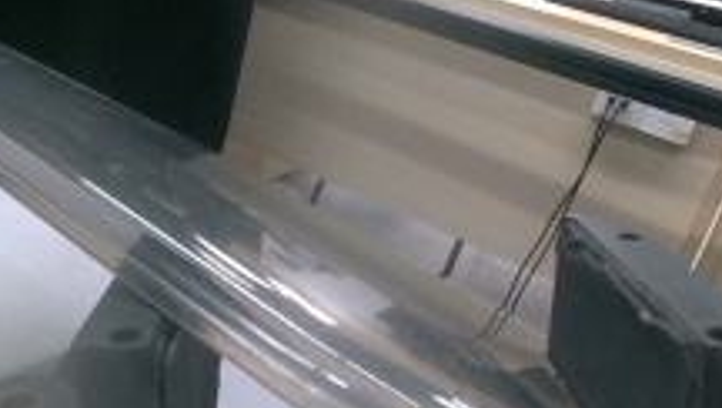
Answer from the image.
Input: Which is the closer of the two, point (713, 279) or point (175, 265)?
Output: point (175, 265)
Input: Which is the closer of the two, point (559, 158) or point (636, 245)?
Output: point (636, 245)
Input: Which is the closer of the two, point (633, 212) or point (111, 312)?
Output: point (111, 312)
Input: From the camera, how far is point (543, 18)?
Output: 1.32 m
Input: How far would I have to move to get from point (636, 245) to point (713, 279) in a straight line?
Output: 1.38 m
